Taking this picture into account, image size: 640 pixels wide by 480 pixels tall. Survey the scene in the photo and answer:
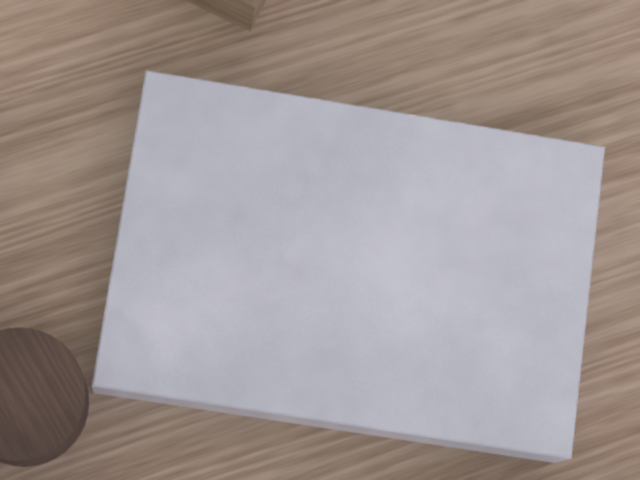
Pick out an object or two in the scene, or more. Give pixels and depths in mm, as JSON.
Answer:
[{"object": "box", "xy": [351, 269], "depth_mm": 708}]

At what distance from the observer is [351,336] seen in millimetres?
702

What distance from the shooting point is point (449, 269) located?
712 mm

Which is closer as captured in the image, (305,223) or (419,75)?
(305,223)

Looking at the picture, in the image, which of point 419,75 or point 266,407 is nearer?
point 266,407

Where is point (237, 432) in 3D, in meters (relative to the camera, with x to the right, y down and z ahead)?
(-0.037, 0.086, 0.720)

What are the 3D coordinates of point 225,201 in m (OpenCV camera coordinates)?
(-0.041, -0.017, 0.708)

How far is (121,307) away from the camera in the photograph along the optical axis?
0.694 metres

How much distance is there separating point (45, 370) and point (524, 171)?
22.9cm

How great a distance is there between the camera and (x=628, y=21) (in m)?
0.777

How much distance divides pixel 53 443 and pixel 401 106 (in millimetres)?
228

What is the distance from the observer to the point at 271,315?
0.700 m

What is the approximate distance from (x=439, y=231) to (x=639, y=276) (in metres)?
0.105

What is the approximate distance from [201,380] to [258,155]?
0.337 ft

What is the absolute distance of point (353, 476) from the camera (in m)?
0.721

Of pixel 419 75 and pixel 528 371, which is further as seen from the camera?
pixel 419 75

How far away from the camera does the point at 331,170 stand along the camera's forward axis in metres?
0.716

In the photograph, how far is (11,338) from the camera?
67.2 centimetres
